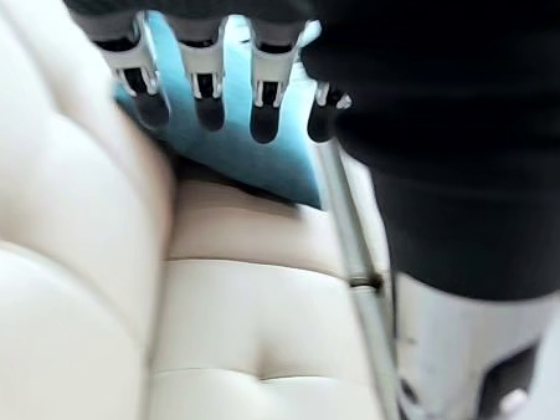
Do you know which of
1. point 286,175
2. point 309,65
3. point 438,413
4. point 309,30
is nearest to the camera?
point 309,65

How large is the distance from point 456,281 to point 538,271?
0.013m

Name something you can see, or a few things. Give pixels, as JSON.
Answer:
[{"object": "metal tube", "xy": [354, 260]}]

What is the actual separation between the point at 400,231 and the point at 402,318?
2.4cm

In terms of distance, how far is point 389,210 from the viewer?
74mm

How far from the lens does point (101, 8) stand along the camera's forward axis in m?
0.076

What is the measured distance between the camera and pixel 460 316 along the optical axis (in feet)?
0.248

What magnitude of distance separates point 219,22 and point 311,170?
0.548 m

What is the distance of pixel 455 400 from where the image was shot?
3.57 inches

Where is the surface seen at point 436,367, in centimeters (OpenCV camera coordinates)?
(3.5, 3.5, 8.6)

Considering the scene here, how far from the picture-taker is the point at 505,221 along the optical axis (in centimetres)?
6.2

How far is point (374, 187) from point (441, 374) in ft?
0.155

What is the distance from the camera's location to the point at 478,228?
65mm

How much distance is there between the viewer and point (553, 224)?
0.201 feet

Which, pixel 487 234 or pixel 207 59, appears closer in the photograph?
pixel 487 234

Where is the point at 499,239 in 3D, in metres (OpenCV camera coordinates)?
(0.036, 0.005, 0.064)

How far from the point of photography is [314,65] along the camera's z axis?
6.1 cm

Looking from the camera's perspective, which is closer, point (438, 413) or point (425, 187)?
point (425, 187)
